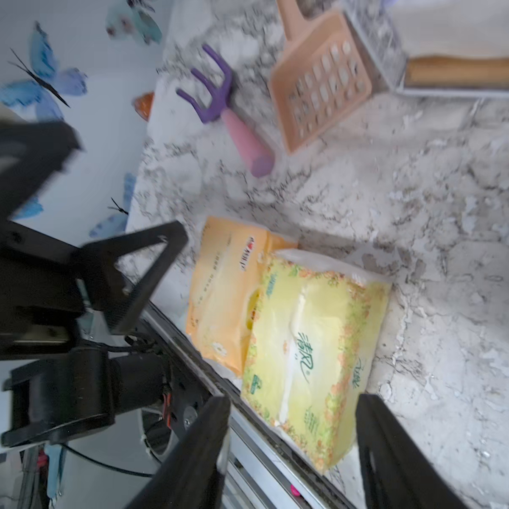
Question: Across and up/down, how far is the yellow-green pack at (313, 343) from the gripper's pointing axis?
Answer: Right 1.7 cm; down 4.9 cm

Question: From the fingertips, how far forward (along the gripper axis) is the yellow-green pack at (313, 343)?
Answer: 8.5 cm

